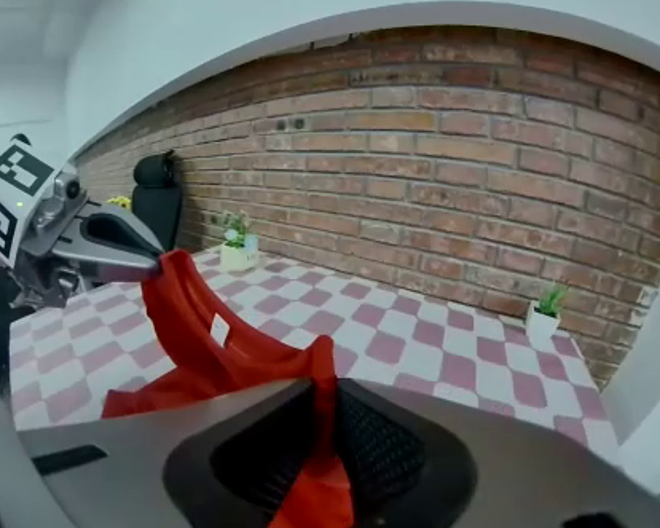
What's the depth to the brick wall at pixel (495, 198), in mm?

482

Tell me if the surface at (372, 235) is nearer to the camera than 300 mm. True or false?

false

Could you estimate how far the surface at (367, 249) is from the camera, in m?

0.678

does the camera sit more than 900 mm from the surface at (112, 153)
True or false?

true

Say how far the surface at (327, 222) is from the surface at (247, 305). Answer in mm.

336

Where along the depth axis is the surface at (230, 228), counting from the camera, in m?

0.669

